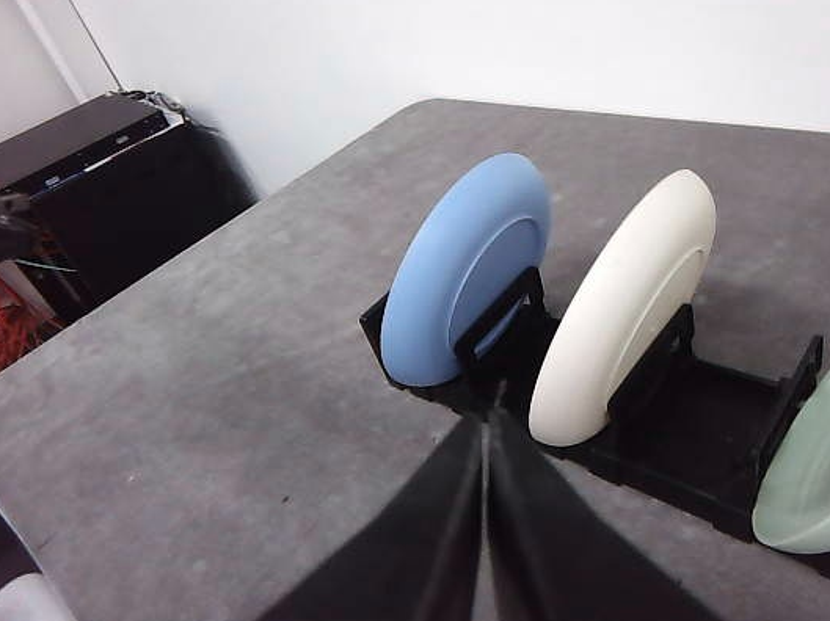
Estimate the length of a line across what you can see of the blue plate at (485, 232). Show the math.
Physical span ≈ 18.5 cm
Edge pixels: (388, 370), (536, 168)
Apparent span = sqrt((536 - 388)^2 + (370 - 168)^2) = 250 px
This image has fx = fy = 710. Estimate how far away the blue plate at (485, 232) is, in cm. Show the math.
Distance = focal length * physical span / apparent span = 710 * 18.5 / 250 = 52.5 cm
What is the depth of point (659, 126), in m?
0.868
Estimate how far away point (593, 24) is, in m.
0.866
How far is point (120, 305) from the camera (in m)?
0.866
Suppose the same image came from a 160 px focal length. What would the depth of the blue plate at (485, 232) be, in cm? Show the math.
Distance = focal length * physical span / apparent span = 160 * 18.5 / 250 = 11.8 cm
